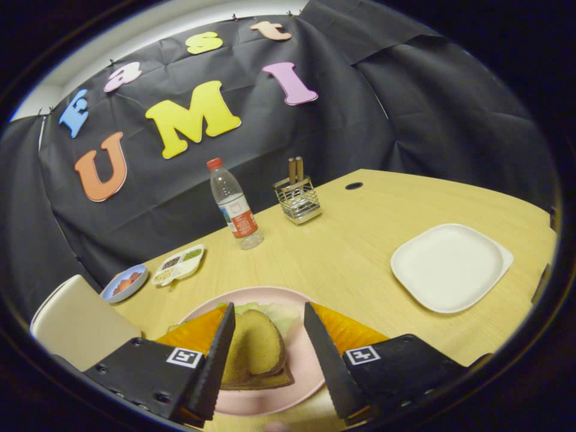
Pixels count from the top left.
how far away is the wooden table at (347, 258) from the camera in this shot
0.282m

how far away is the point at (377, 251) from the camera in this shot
0.268m

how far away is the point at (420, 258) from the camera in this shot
0.203m

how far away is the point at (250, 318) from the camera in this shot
0.160m

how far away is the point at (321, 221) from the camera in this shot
0.438m

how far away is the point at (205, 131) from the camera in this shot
0.666m

